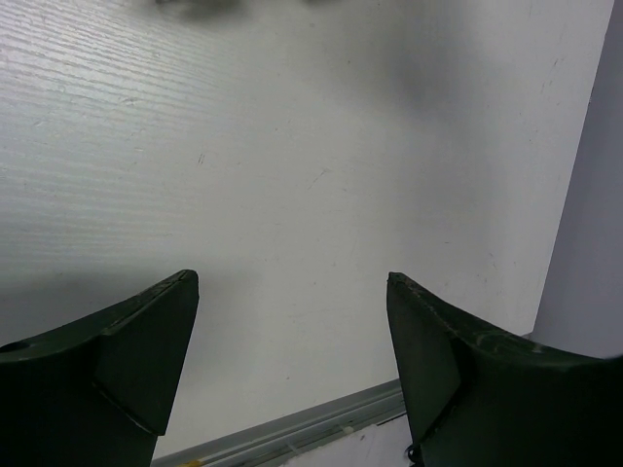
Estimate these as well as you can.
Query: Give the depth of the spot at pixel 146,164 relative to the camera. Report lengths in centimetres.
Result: 21.2
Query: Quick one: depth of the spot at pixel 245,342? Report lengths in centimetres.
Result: 28.2
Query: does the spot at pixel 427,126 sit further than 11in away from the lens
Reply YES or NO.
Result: YES.
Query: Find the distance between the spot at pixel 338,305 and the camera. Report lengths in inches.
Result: 13.2
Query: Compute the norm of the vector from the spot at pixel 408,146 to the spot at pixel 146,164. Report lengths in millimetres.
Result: 234
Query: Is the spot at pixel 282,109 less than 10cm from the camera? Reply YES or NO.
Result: NO.
